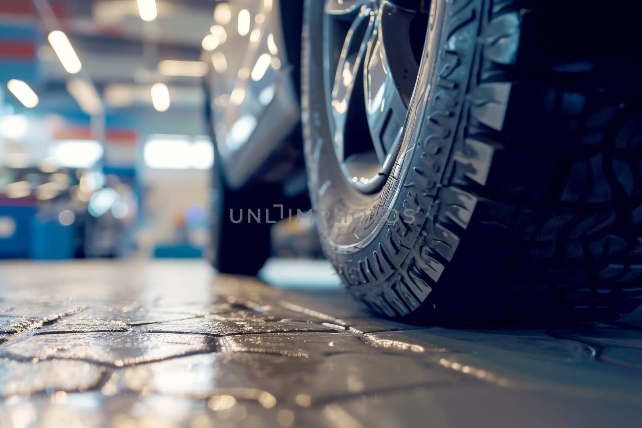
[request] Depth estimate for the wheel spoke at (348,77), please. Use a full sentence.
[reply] The wheel spoke at (348,77) is at a depth of 0.80 m.
